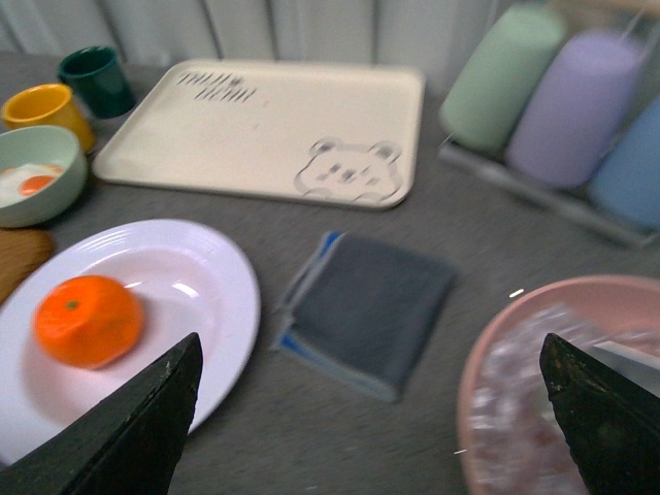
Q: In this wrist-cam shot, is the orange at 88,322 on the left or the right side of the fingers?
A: The orange at 88,322? left.
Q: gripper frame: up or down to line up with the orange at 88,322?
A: Go down.
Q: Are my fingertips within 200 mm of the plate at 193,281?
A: nope
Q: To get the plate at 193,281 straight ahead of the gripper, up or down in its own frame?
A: Move down.
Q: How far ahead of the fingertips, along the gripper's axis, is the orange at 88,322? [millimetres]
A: Looks like 156 mm.
